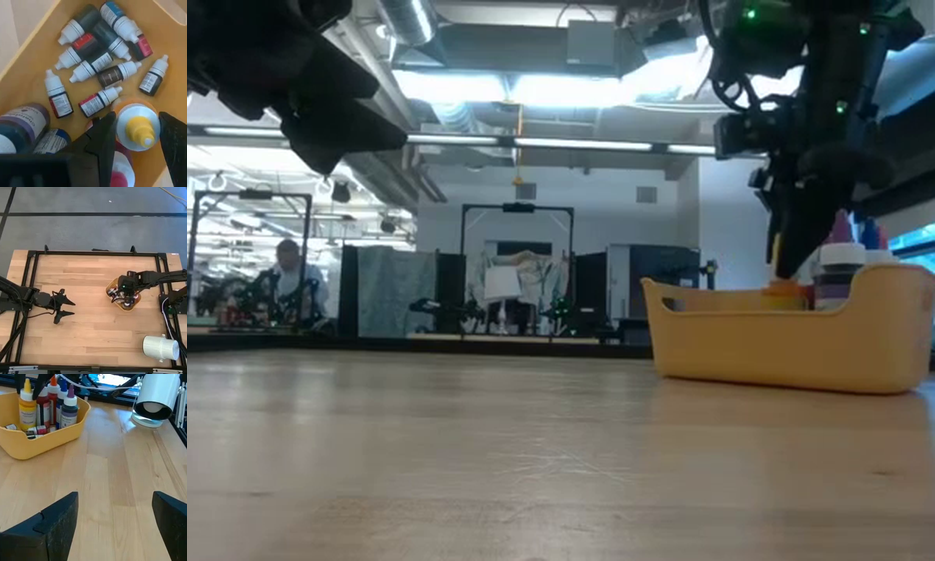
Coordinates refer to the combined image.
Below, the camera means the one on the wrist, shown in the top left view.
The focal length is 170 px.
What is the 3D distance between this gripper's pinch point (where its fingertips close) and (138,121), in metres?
0.01

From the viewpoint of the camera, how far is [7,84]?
0.15 m

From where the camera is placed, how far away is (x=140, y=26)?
0.18 meters

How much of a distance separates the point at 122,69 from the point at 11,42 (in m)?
0.11

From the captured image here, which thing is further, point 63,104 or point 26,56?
point 63,104

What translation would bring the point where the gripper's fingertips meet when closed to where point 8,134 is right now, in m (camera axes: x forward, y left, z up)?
(0.006, 0.079, -0.007)

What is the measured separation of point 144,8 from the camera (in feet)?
0.50

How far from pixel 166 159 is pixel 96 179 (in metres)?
0.05

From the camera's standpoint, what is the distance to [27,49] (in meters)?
0.14

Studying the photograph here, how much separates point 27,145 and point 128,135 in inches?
2.83

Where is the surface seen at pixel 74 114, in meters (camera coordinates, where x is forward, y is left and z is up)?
(0.188, 0.020, -0.022)

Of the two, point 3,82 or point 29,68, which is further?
point 29,68

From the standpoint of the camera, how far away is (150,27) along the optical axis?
0.17m

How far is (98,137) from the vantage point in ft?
0.23

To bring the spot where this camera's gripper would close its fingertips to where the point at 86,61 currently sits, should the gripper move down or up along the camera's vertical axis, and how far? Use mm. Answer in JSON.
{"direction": "up", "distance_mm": 51}

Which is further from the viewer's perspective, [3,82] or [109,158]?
[3,82]

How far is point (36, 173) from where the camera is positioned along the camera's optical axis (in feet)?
0.12

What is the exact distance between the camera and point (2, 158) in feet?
0.12

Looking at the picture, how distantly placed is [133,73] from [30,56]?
10.2 centimetres

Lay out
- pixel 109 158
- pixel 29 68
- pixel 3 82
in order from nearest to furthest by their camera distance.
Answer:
1. pixel 109 158
2. pixel 3 82
3. pixel 29 68

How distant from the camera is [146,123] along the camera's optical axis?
3.52 inches

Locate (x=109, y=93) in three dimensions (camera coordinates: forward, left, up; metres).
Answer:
(0.177, -0.018, 0.000)

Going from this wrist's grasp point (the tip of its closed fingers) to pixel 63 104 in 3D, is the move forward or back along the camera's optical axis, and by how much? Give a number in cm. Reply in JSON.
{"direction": "forward", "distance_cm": 6.9}

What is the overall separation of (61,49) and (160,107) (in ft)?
0.40

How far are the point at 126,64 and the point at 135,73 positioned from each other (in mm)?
16

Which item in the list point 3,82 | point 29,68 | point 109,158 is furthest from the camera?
point 29,68

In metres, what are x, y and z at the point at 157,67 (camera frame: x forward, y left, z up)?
(0.175, -0.070, 0.029)
